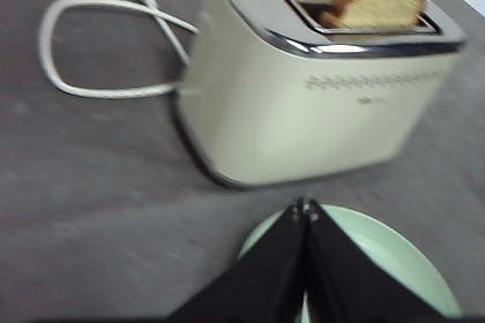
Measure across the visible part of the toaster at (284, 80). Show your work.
Physical size: about 24.2 cm
Edge pixels: (190, 59), (422, 113)
Size in the image = sqrt((422 - 190)^2 + (113 - 59)^2) = 238 px
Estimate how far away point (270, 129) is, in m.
0.45
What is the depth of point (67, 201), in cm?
43.5
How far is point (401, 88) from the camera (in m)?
0.49
